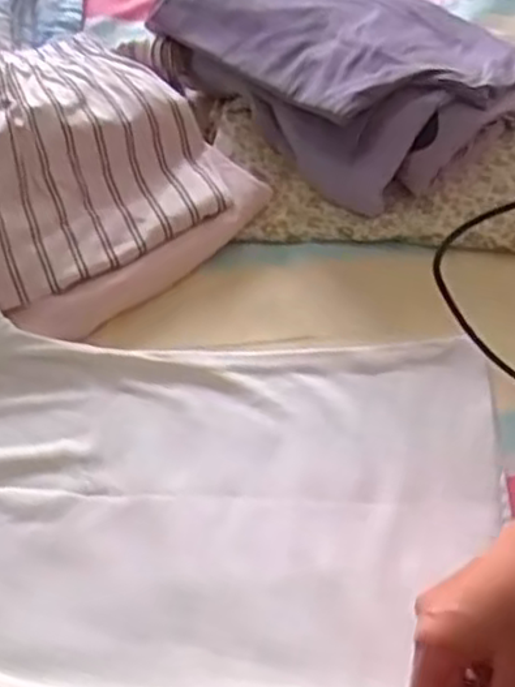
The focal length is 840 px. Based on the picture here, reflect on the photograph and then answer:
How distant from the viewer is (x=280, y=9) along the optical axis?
67.0cm

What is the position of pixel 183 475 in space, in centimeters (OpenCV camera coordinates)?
(-5.0, 8.8, 56.1)

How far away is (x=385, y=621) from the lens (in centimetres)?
50.4

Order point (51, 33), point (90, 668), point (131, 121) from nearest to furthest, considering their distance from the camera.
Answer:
point (90, 668), point (131, 121), point (51, 33)

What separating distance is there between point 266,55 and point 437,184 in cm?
17.0

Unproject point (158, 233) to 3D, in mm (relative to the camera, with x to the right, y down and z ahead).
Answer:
(-76, -84, 637)

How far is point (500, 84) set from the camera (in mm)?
625

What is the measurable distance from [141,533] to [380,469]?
0.535 ft

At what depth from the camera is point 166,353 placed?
1.980 ft

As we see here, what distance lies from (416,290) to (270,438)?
159mm

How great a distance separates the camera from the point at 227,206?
2.142 ft

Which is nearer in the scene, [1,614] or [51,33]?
[1,614]

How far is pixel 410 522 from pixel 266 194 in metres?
0.279

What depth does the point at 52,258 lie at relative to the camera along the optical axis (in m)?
0.623

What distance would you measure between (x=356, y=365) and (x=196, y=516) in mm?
157

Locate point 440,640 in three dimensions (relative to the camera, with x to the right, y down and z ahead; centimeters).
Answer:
(9.3, 15.2, 43.5)

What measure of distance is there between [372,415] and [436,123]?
224 mm

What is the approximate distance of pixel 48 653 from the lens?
0.500 meters

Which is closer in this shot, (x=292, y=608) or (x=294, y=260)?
(x=292, y=608)

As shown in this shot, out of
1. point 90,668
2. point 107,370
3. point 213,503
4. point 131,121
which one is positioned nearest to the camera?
point 90,668

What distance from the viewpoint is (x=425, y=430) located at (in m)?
0.577

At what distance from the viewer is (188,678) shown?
491 millimetres
